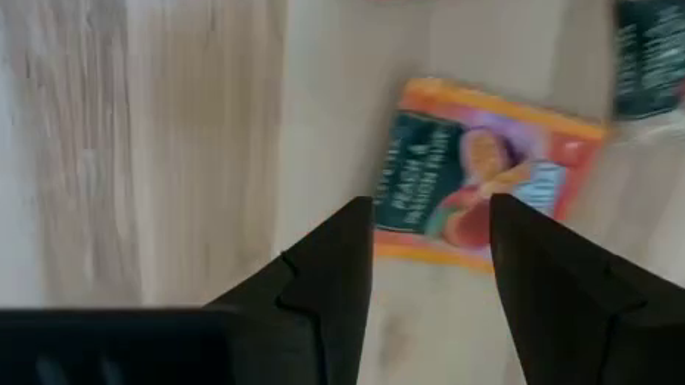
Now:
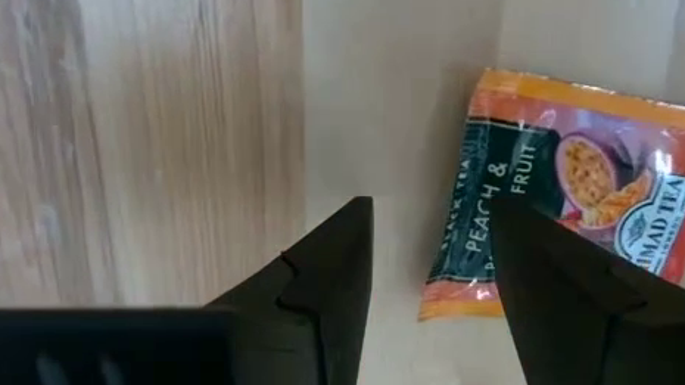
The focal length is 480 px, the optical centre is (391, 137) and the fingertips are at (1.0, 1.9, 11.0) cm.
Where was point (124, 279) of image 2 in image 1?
[138, 210]
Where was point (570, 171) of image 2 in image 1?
[473, 154]
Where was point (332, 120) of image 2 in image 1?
[302, 101]
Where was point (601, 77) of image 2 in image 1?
[499, 86]
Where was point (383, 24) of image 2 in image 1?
[343, 39]
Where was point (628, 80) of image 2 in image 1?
[519, 91]
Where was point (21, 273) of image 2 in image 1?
[63, 200]
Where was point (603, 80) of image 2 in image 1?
[500, 88]
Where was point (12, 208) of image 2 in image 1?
[62, 152]
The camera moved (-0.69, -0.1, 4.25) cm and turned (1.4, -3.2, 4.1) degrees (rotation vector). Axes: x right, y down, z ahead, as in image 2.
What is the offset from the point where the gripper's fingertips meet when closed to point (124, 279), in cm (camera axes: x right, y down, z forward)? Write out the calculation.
Same point in image 1: (138, 210)
Lens distortion: small
With the camera's turn undone = (138, 210) rotated by (-1.4, 3.2, -4.1) degrees = (176, 236)
Parallax in x = 176 − 124 = 52 px
Pixels from centre = 176 − 391 = -215 px
Depth = (focal length × move right − pixels from centre × move ahead) / parallax = (480 × (-0.69) − (-215) × 4.25) / 52 = (-331.2 − (-913.75)) / 52 = 582.55 / 52 = 11.2 cm
Right of the camera = (x − centre x) × depth / focal length = (124 − 391) × 11.2 / 480 = -6.2 cm
Down from the camera = (y − centre y) × depth / focal length = (279 − 137) × 11.2 / 480 = 3.3 cm
From the fingertips = (right, down, depth) − fingertips = (-6.2, 3.3, 11.2) − (1.0, 1.9, 11.0) = (-7.2, 1.4, 0.2) cm
Would closing now pinch that exact spot? no
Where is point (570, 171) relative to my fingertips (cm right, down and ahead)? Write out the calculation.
Same point in image 1: (473, 154)
Lens distortion: small
With the camera's turn undone = (473, 154) rotated by (-1.4, 3.2, -4.1) degrees = (502, 159)
Parallax in x = 502 − 570 = -68 px
Pixels from centre = 502 − 391 = 111 px
Depth = (focal length × move right − pixels from centre × move ahead) / parallax = (480 × (-0.69) − 111 × 4.25) / (-68) = (-331.2 − 471.75) / (-68) = -802.95 / (-68) = 11.8 cm
Right of the camera = (x − centre x) × depth / focal length = (570 − 391) × 11.8 / 480 = 4.4 cm
Down from the camera = (y − centre y) × depth / focal length = (171 − 137) × 11.8 / 480 = 0.8 cm
From the fingertips = (right, down, depth) − fingertips = (4.4, 0.8, 11.8) − (1.0, 1.9, 11.0) = (3.4, -1.1, 0.8) cm
Would closing now pinch that exact spot? maybe
